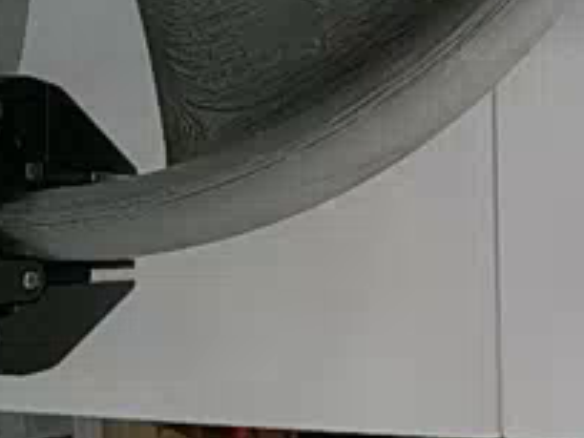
The distance between the lens and the point at (330, 402) is 14.6 inches.
The distance between the lens and the point at (548, 38) is 12.9 inches.
The distance between the lens and the point at (533, 390) is 13.0 inches.
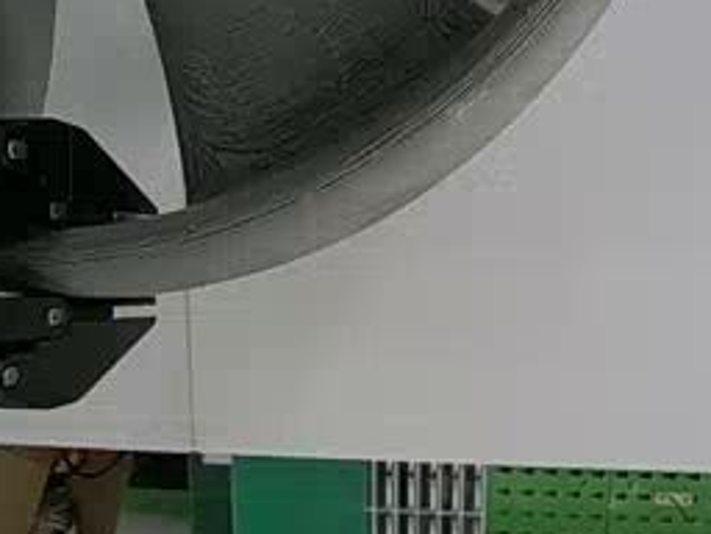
The distance between the lens and the point at (520, 507) is 50.2 inches.
The distance between the lens and the point at (698, 237) is 13.4 inches.
The distance between the lens and the point at (545, 399) is 14.5 inches.
